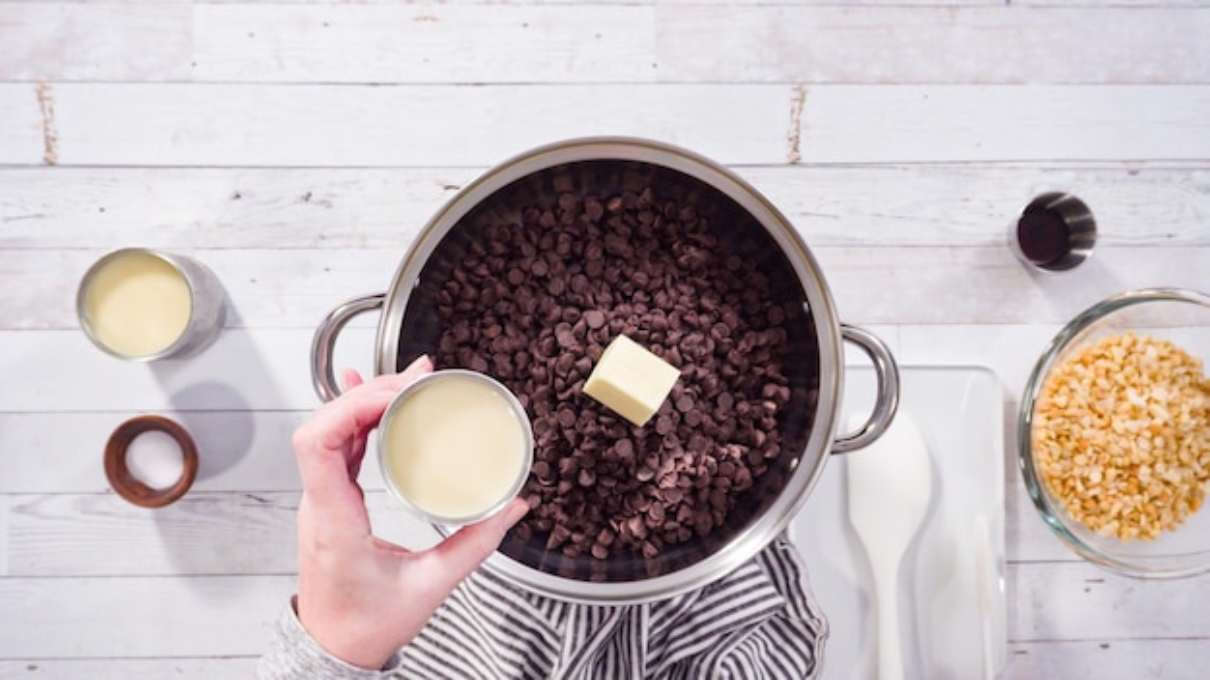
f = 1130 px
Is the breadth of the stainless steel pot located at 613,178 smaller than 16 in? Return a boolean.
True

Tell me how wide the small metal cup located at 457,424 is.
3.1 in.

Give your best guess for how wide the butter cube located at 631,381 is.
1.5 in.

